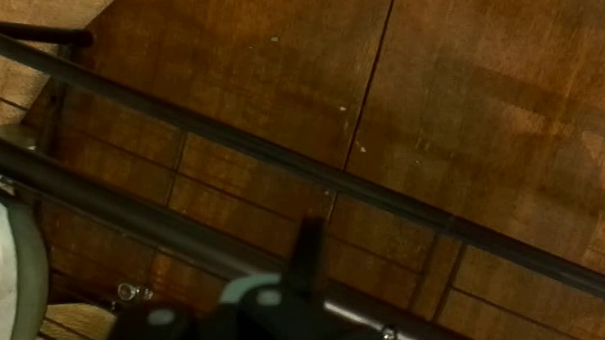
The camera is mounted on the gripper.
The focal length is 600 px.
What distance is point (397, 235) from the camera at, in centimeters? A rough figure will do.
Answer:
Approximately 53 centimeters.
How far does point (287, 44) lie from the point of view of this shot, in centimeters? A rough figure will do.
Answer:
Roughly 54 centimeters.
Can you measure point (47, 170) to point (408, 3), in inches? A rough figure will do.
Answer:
Looks like 13 inches.
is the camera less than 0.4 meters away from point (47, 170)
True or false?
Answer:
true
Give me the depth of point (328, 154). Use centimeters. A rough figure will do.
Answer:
Its depth is about 54 centimeters.
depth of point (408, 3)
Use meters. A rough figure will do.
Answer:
It's about 0.49 meters away.
